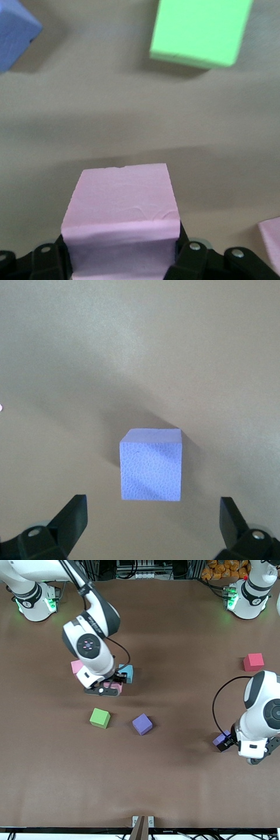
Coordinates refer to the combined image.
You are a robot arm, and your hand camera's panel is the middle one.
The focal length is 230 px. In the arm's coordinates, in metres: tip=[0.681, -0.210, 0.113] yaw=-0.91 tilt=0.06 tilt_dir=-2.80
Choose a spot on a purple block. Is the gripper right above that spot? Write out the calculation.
Purple block: at (151, 465)
Where the gripper would land: (158, 479)
Offset right in the picture ≈ -0.006 m
Offset up in the picture ≈ 0.014 m
Picture right, in the arm's axes = (cos(yaw), sin(yaw)) = (cos(-0.91), sin(-0.91)) = (0.614, -0.790)
Picture up, in the arm's axes = (-sin(yaw), cos(yaw)) = (0.790, 0.614)
Move = offset right × picture right + offset up × picture up = -0.006 × (0.614, -0.790) + 0.014 × (0.790, 0.614) = (0.007, 0.013) m
New position = tip + move = (0.681, -0.210) + (0.007, 0.013) = (0.688, -0.197) m
Length of the move = √(0.007² + 0.013²) = 0.015 m
Lined up (within 0.02 m)? 0.015 < 0.02, so yes
